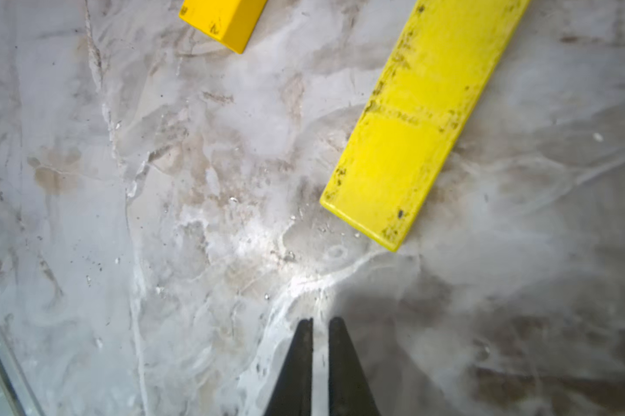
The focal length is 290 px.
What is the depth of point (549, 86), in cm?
8.7
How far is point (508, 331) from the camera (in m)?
0.086
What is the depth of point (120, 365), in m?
0.146
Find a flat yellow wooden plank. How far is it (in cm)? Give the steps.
Location: (435, 85)
Edge pixels: (390, 56), (477, 101)
Size in pixels = √((477 − 390)² + (101 − 56)²) = 98 px
Actual size ≈ 2.8 cm
Distance = focal length × actual size ÷ size in pixels = 290 × 2.8 ÷ 98 = 8.3 cm
